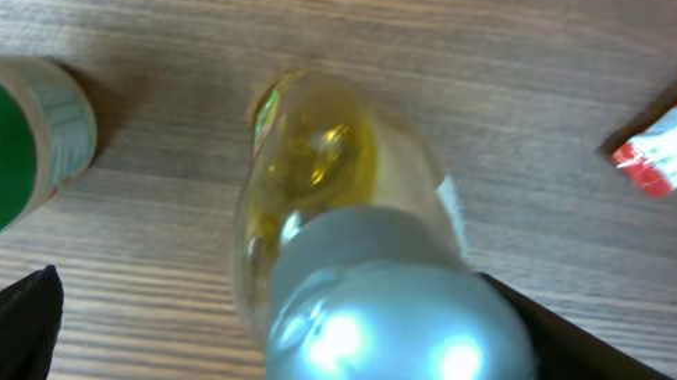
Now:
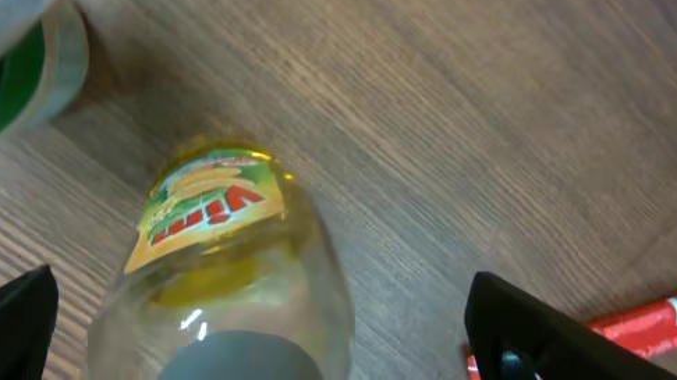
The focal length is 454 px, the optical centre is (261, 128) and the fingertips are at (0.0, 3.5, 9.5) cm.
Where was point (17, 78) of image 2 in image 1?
[6, 143]
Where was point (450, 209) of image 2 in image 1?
[498, 22]
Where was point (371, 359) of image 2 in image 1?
[504, 212]
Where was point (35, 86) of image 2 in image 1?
[33, 143]
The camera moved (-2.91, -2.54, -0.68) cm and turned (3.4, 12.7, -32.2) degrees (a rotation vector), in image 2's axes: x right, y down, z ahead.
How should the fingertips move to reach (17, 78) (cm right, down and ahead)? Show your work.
Same point in image 1: (6, 143)
Lens distortion: small
Corrected for the turn = (6, 143) rotated by (-3.4, -12.7, 32.2) degrees = (-109, -18)
Disparity in x = -109 - 17 = -126 px
Pixels from centre = -109 - 261 = -370 px
Depth = (focal length * move right - pixels from centre * move ahead) / disparity = (454 * (-2.91) - (-370) * (-0.68)) / (-126) = (-1321.14 - 251.6) / (-126) = -1572.74 / (-126) = 12.5 cm
Right of the camera = (x - centre x) * depth / focal length = (17 - 261) * 12.5 / 454 = -6.7 cm
Down from the camera = (y - centre y) * depth / focal length = (78 - 128) * 12.5 / 454 = -1.4 cm
Offset = (right, down, depth) - fingertips = (-6.7, -1.4, 12.5) - (0.0, 3.5, 9.5) = (-6.7, -4.9, 3.0) cm
Would the fingertips close on that exact spot? no
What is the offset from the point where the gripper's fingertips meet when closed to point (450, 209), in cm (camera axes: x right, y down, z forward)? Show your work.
Same point in image 1: (498, 22)
Lens distortion: small
Corrected for the turn = (498, 22) rotated by (-3.4, -12.7, 32.2) degrees = (396, 160)
Disparity in x = 396 - 450 = -54 px
Pixels from centre = 396 - 261 = 135 px
Depth = (focal length * move right - pixels from centre * move ahead) / disparity = (454 * (-2.91) - 135 * (-0.68)) / (-54) = (-1321.14 - (-91.8)) / (-54) = -1229.34 / (-54) = 22.8 cm
Right of the camera = (x - centre x) * depth / focal length = (450 - 261) * 22.8 / 454 = 9.5 cm
Down from the camera = (y - centre y) * depth / focal length = (209 - 128) * 22.8 / 454 = 4.1 cm
Offset = (right, down, depth) - fingertips = (9.5, 4.1, 22.8) - (0.0, 3.5, 9.5) = (9.5, 0.6, 13.3) cm
Would the fingertips close on that exact spot? no
